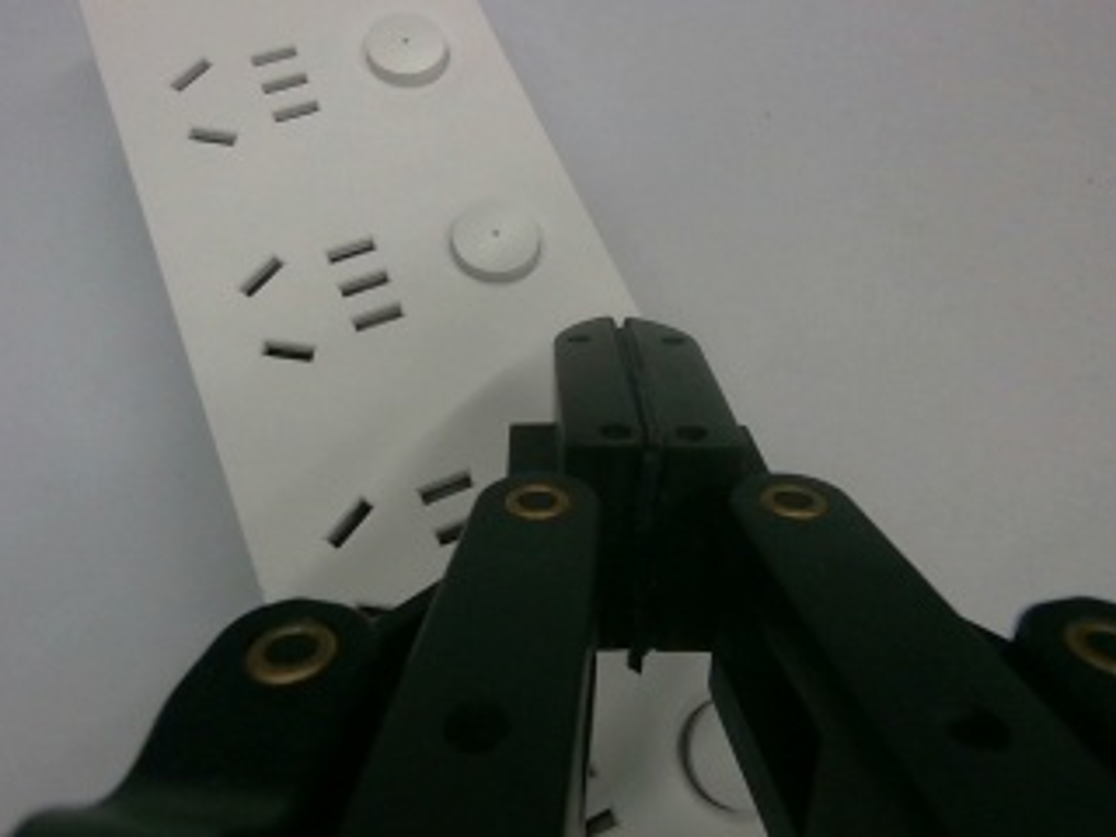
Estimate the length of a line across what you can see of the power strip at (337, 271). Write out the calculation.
Actual size ≈ 6.8 cm
Opposite edges: (177, 321), (577, 197)
Size in the image = √((577 − 177)² + (321 − 197)²) = 419 px
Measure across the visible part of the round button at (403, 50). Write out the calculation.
Actual size ≈ 1.4 cm
Opposite edges: (367, 50), (448, 50)
Size in the image = 448 − 367 = 81 px
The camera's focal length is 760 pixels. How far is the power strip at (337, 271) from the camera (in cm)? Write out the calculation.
Depth = focal length × actual size ÷ size in the image = 760 × 6.8 ÷ 419 = 12.3 cm
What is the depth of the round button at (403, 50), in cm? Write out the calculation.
Depth = focal length × actual size ÷ size in the image = 760 × 1.4 ÷ 81 = 13.1 cm
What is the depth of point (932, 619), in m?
0.062
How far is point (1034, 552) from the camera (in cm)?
14.9
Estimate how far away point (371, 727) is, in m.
0.061
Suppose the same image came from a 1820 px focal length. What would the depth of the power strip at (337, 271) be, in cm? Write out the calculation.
Depth = focal length × actual size ÷ size in the image = 1820 × 6.8 ÷ 419 = 29.5 cm
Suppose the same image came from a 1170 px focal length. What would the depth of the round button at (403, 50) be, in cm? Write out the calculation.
Depth = focal length × actual size ÷ size in the image = 1170 × 1.4 ÷ 81 = 20.2 cm
